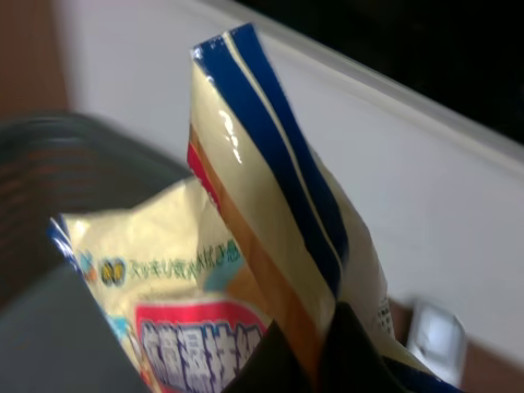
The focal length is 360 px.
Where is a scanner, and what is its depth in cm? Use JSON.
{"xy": [437, 341], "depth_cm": 60.2}
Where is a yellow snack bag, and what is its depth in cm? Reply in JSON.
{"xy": [264, 218], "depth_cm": 7.6}
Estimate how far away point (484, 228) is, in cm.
54.2
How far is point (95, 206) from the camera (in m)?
0.485
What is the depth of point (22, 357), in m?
0.435
